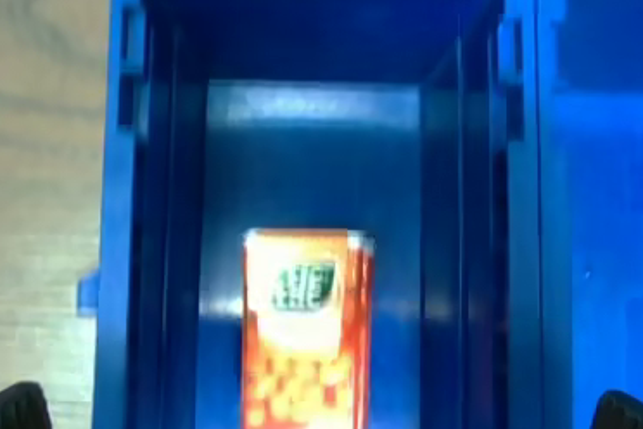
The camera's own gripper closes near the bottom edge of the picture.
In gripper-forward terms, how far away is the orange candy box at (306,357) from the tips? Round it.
5 cm
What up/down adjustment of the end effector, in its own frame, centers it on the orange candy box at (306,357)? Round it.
down: 3 cm
